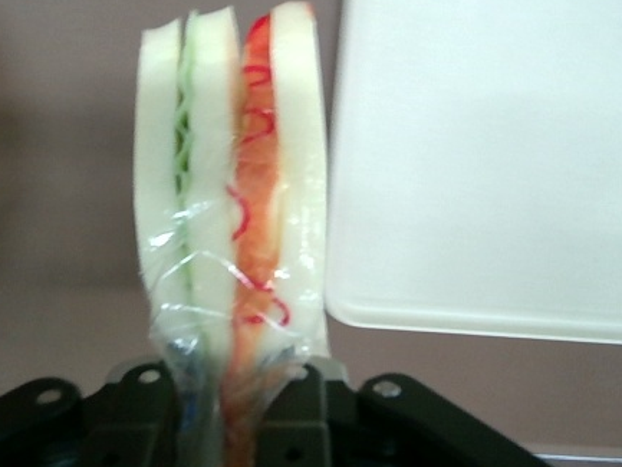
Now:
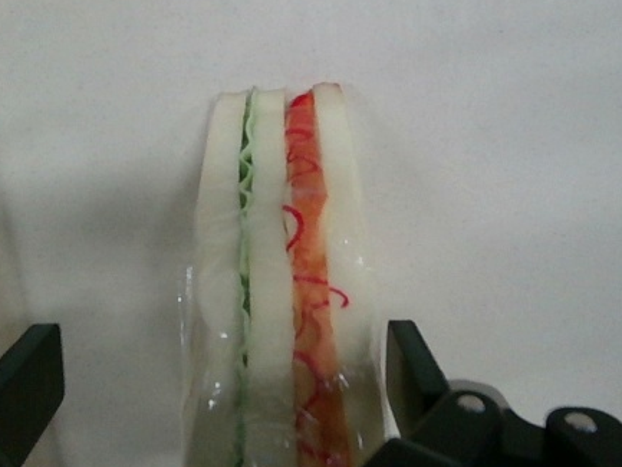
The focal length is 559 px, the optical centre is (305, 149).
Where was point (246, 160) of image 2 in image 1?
moved
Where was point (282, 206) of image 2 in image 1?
moved
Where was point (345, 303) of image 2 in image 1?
moved
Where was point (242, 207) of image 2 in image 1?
moved
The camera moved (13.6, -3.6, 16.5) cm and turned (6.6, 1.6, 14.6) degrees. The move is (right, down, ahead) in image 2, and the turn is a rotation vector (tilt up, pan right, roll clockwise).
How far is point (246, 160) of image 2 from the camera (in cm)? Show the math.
Same point in image 1: it moved, so can't triangulate
Depth: about 17.9 cm
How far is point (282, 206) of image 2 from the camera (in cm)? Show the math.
Same point in image 1: it moved, so can't triangulate
Depth: about 16.6 cm
